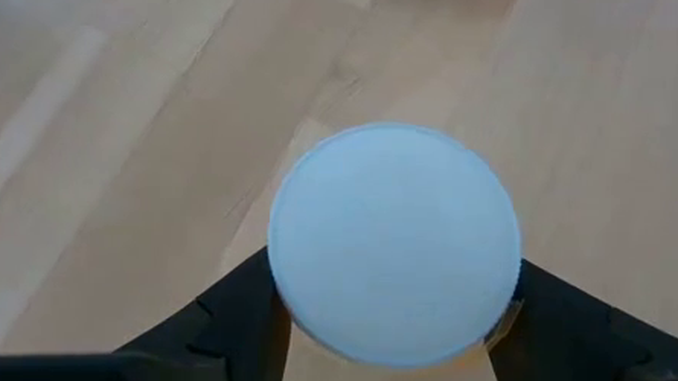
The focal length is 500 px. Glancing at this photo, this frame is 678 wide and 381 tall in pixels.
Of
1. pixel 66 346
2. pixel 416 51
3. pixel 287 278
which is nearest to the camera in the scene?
pixel 287 278

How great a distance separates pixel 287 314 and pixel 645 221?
133mm

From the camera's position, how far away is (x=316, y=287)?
0.086 metres

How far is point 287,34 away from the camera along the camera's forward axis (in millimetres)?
184

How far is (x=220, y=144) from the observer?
0.568 feet

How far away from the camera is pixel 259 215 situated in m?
0.166

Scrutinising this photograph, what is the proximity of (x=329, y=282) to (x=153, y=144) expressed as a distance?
113 mm

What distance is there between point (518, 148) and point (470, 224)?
92 mm

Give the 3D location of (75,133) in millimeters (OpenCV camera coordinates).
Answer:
(-94, -20, 176)

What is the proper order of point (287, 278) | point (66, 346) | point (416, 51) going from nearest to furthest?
1. point (287, 278)
2. point (66, 346)
3. point (416, 51)

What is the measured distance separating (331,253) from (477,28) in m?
0.130

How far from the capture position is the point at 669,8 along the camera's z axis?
182 mm

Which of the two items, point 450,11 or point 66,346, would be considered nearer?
point 66,346

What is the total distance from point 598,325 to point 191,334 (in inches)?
2.21

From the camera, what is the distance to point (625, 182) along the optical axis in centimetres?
16.5

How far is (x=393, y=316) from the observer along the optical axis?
85 mm

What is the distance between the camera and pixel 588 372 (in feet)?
0.211

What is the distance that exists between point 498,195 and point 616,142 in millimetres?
105

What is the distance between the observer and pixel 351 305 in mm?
86

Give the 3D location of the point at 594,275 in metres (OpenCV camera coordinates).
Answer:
(0.083, 0.027, 0.157)

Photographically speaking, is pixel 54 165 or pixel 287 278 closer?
pixel 287 278

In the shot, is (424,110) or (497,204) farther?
(424,110)

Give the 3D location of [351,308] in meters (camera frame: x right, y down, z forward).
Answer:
(0.002, 0.020, 0.085)
